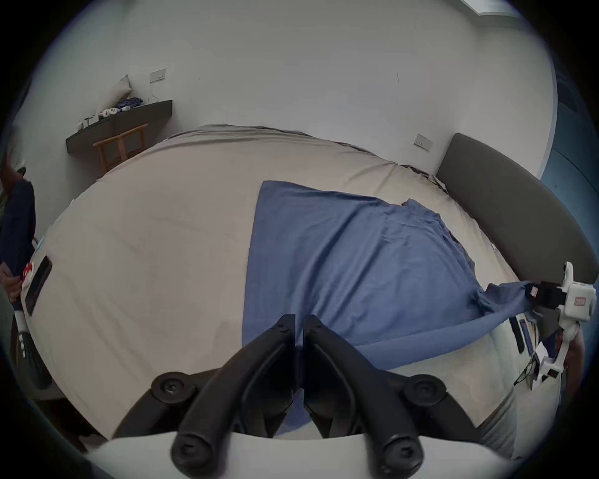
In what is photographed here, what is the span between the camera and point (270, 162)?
23.29 inches

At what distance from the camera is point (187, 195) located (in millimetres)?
371

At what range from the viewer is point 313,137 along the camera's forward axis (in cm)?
107.7

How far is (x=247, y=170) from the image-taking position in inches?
20.35

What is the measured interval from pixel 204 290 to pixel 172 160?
1.897 ft

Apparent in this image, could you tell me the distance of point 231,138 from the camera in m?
0.77

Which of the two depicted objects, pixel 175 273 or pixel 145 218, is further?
pixel 145 218

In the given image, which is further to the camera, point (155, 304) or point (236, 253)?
point (236, 253)

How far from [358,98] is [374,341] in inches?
52.52

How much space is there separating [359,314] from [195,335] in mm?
229

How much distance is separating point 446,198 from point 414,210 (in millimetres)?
665

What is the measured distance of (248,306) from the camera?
0.22m

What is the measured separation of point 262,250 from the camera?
0.30 m

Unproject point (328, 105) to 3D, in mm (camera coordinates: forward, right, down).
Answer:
(964, 190, -907)

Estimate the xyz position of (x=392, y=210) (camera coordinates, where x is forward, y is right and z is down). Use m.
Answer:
(0.511, 0.294, -0.096)

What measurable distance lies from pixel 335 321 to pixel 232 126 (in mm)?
1287

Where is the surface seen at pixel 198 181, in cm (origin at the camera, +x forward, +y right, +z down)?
(42.3, -28.0, -16.1)

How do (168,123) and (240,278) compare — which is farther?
(168,123)

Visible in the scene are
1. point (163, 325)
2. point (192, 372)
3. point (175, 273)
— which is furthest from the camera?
point (175, 273)

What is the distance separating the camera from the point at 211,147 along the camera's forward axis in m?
0.63

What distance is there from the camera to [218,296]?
0.22m

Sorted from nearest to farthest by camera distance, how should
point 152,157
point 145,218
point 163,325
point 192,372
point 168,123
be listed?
point 192,372, point 163,325, point 145,218, point 152,157, point 168,123

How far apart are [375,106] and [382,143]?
11.30 inches
